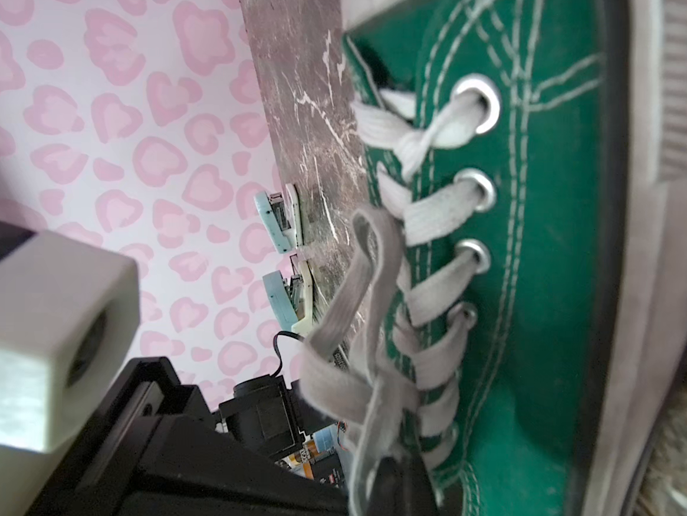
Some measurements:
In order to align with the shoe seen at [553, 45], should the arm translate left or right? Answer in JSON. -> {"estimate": "right"}
